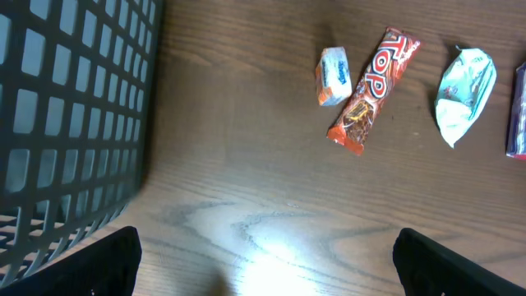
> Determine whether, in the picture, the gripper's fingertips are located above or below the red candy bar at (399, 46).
The gripper's fingertips appear below the red candy bar at (399, 46) in the picture.
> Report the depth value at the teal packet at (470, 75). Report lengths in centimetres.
Approx. 32 centimetres.
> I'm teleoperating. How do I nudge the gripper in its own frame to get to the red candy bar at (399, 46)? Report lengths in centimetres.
You'd move 17 centimetres to the right, 4 centimetres up and 29 centimetres forward.
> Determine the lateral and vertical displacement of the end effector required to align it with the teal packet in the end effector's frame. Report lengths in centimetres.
25 centimetres to the right, 1 centimetre up.
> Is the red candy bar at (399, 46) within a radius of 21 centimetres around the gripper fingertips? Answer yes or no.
No.
